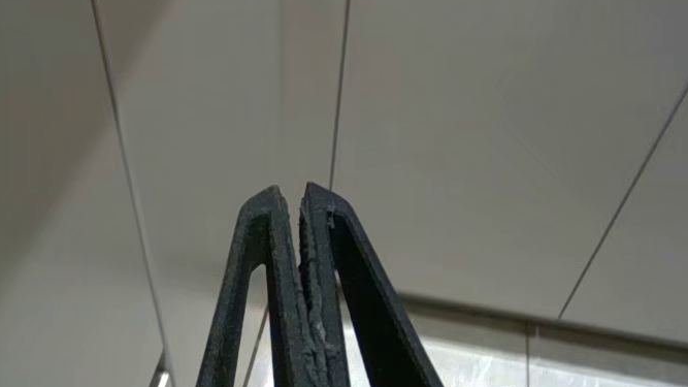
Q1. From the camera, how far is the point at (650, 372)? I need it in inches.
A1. Approx. 38 inches

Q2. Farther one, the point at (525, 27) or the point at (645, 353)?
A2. The point at (645, 353)

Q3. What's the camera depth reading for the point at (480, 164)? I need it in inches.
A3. Approx. 31 inches

